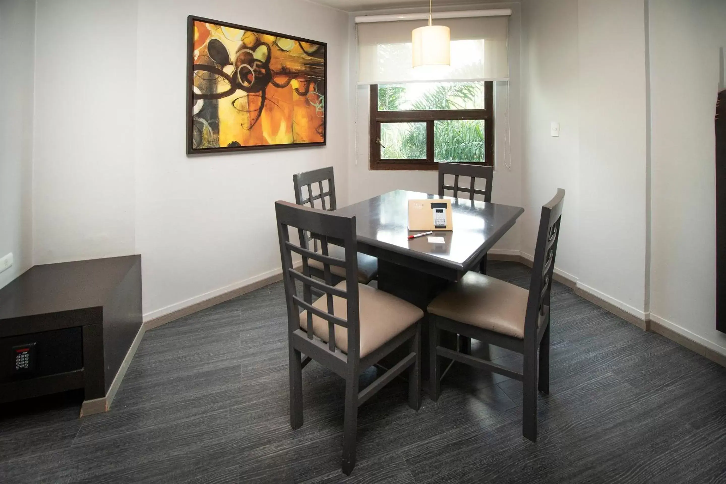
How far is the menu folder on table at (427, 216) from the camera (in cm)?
203.7
